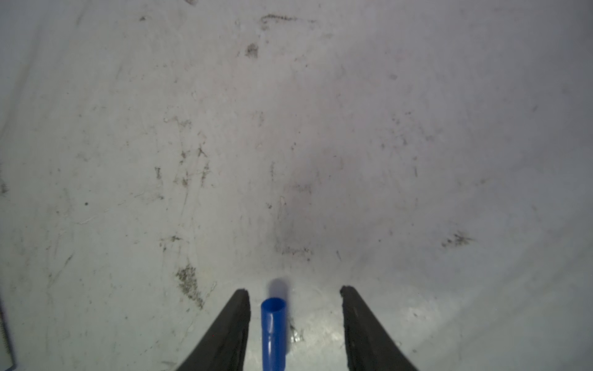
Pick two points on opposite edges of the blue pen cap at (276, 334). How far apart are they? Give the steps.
True size ~ 1.3 cm
Edges: (262, 334), (287, 334)
Size in the image = 287 - 262 = 25 px
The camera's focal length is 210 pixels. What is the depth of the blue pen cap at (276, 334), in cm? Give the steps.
Distance from the camera = focal length * true size / size in the image = 210 * 1.3 / 25 = 10.9 cm
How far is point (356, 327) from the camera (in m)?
0.073
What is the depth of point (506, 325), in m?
0.097
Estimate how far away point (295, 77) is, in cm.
11.8
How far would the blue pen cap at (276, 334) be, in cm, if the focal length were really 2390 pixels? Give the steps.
Distance from the camera = focal length * true size / size in the image = 2390 * 1.3 / 25 = 124.3 cm
